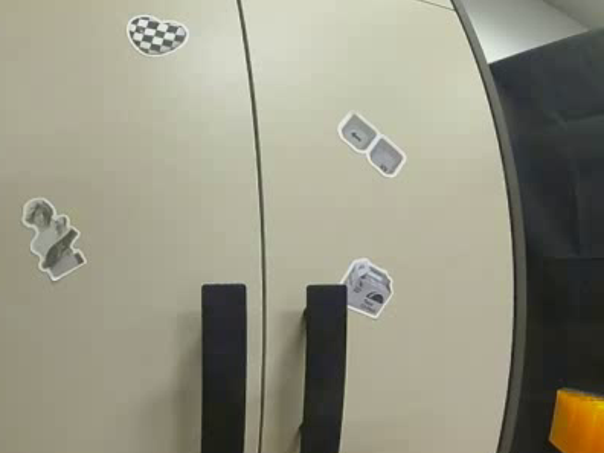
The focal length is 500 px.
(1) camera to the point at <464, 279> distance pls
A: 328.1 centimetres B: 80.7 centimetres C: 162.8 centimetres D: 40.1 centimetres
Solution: D: 40.1 centimetres
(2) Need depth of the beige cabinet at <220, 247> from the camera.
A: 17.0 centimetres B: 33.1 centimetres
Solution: B: 33.1 centimetres
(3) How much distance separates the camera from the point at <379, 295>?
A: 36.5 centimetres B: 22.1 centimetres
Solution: A: 36.5 centimetres
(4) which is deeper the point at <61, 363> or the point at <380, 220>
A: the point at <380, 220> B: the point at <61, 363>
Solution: A: the point at <380, 220>
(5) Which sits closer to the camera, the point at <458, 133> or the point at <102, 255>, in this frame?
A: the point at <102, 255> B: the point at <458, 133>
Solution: A: the point at <102, 255>
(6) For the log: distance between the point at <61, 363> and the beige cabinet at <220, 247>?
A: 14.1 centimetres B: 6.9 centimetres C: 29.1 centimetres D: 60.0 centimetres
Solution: A: 14.1 centimetres
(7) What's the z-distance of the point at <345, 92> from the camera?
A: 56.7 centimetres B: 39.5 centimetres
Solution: B: 39.5 centimetres
